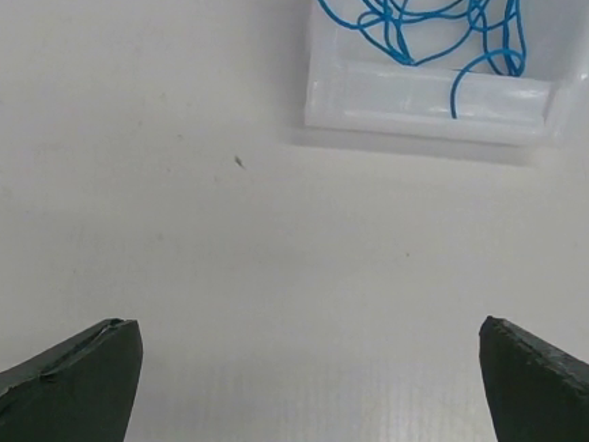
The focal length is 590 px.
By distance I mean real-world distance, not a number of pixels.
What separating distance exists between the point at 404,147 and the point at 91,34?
162 millimetres

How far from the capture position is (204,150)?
0.916 feet

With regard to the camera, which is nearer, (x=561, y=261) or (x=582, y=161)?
(x=561, y=261)

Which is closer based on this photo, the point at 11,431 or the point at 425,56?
the point at 11,431

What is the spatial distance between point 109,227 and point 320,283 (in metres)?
0.10

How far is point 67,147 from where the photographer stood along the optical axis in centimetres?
27.5

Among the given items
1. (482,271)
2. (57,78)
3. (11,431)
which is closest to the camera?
(11,431)

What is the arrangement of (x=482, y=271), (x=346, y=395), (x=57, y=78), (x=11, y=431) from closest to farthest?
(x=11, y=431) < (x=346, y=395) < (x=482, y=271) < (x=57, y=78)

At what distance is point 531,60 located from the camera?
0.951ft

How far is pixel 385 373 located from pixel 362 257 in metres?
0.05

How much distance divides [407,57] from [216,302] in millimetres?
156

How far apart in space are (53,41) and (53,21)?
0.01 meters

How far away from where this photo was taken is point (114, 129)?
28.0cm

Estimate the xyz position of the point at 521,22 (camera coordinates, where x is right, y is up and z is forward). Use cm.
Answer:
(11.6, 10.1, 30.4)

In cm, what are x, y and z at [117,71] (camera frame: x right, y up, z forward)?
(-8.5, 7.1, 29.1)

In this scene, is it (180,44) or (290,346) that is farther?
(180,44)

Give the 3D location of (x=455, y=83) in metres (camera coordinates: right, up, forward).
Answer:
(0.067, 0.057, 0.248)

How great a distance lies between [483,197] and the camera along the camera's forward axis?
0.28 meters

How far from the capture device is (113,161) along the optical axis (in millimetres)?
274

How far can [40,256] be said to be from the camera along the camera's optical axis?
25.7 cm

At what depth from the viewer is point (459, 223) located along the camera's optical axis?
0.895 ft

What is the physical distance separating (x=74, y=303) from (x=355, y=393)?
124mm

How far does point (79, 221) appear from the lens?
10.36 inches
